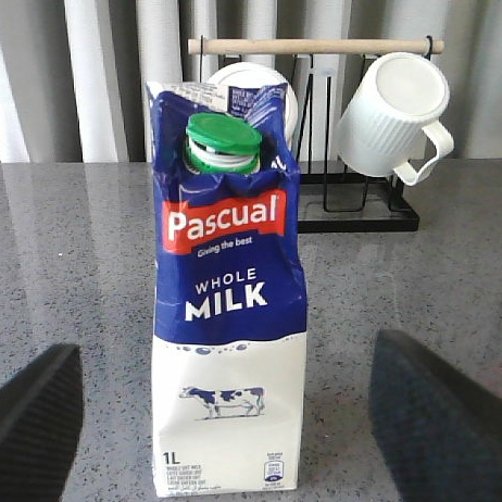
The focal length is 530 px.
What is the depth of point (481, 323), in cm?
41.8
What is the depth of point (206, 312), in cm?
21.9
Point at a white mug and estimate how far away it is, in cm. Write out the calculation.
Location: (399, 100)
Edges: (373, 176), (434, 66)
Apparent span = √((434 - 373)² + (176 - 66)²) = 126 px
Real span ≈ 11.5 cm
Depth = focal length × real span / apparent span = 530 × 11.5 / 126 = 48.4 cm
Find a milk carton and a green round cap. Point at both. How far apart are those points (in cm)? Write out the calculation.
Milk carton: pixel (230, 303), depth ≈ 22.2 cm
Green round cap: pixel (223, 133), depth ≈ 20.7 cm
Difference in the image plane ≈ 6.8 cm
Depth difference = 22.2 - 20.7 = 1.5 cm
Total distance = √(difference in the image plane² + depth difference²) = √(6.8² + 1.5²) = 7.0 cm
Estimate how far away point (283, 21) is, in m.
0.65
